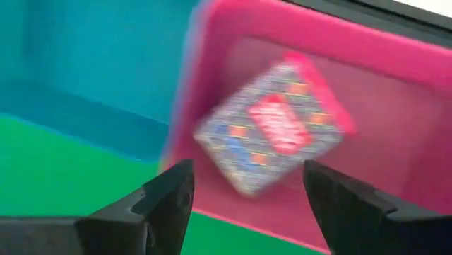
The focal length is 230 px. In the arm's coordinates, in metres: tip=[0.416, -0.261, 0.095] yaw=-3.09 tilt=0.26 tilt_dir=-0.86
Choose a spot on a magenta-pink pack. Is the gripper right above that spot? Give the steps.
Magenta-pink pack: at (275, 131)
Where the gripper would land: (254, 147)
Error right in the image ≈ 0.013 m
Error up in the image ≈ 0.011 m
Image right, in the arm's axes = (cos(yaw), sin(yaw)) = (cos(-3.09), sin(-3.09)) = (-0.999, -0.052)
Image up, in the arm's axes = (-sin(yaw), cos(yaw)) = (0.052, -0.999)
Move = error right × image right + error up × image up = 0.013 × (-0.999, -0.052) + 0.011 × (0.052, -0.999) = (-0.012, -0.012) m
Target = tip + move = (0.416, -0.261) + (-0.012, -0.012) = (0.404, -0.273) m
Length of the move = √((-0.012)² + (-0.012)²) = 0.017 m
Lined up (within 0.02 m)? 0.017 < 0.02, so yes
